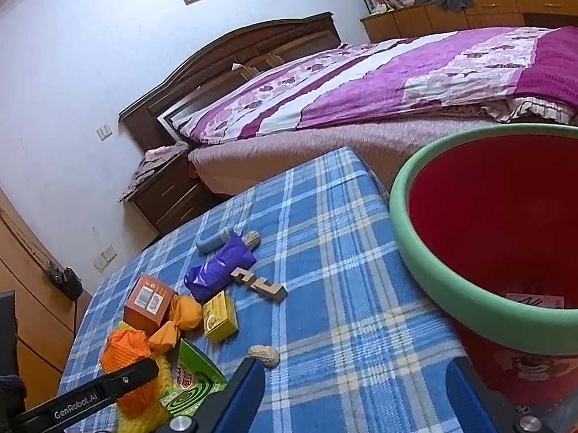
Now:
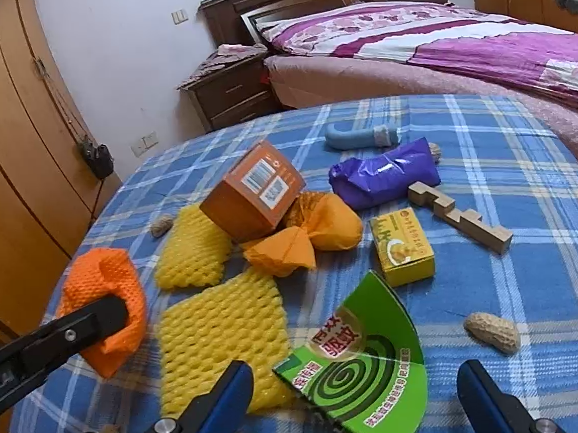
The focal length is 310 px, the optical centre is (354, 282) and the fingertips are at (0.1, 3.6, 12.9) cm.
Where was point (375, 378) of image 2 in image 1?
[199, 395]
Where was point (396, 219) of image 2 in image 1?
[214, 301]
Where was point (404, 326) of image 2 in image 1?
[208, 366]
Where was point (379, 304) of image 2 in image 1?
[192, 357]
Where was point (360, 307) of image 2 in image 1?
[186, 360]
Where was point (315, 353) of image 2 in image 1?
[177, 389]
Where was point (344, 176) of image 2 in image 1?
[190, 280]
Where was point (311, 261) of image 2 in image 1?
[174, 340]
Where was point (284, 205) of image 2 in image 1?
[162, 309]
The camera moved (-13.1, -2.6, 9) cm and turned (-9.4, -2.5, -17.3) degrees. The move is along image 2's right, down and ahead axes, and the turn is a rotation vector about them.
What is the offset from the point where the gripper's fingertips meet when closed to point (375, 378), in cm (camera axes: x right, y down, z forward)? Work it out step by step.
Same point in image 1: (199, 395)
Lens distortion: too large to triangulate
Depth: about 12.3 cm
Right of the camera: about 0.9 cm
Down from the camera: about 4.0 cm
Offset = (right, down, depth) - fingertips = (0.9, 4.0, 12.3) - (0.1, 3.6, 12.9) = (0.8, 0.4, -0.6) cm
Between the fingers? yes
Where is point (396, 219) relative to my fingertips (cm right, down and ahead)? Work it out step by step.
Same point in image 1: (214, 301)
Lens distortion: too large to triangulate
Depth: about 16.9 cm
Right of the camera = (x - centre x) * depth / focal length = (396 - 354) * 16.9 / 310 = 2.3 cm
Down from the camera = (y - centre y) * depth / focal length = (219 - 282) * 16.9 / 310 = -3.4 cm
Offset = (right, down, depth) - fingertips = (2.3, -3.4, 16.9) - (0.1, 3.6, 12.9) = (2.2, -7.0, 4.0) cm
Between the fingers? no
